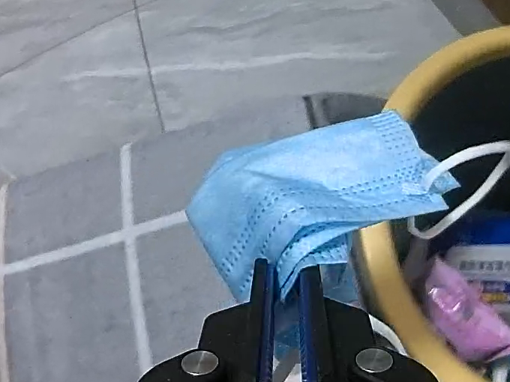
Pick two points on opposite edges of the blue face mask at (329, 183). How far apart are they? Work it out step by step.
Real size ≈ 7.2 cm
Opposite edges: (207, 251), (414, 137)
Apparent size = √((414 − 207)² + (251 − 137)²) = 236 px
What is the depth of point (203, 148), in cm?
30.4
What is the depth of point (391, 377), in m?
0.07
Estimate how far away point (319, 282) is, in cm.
10.4
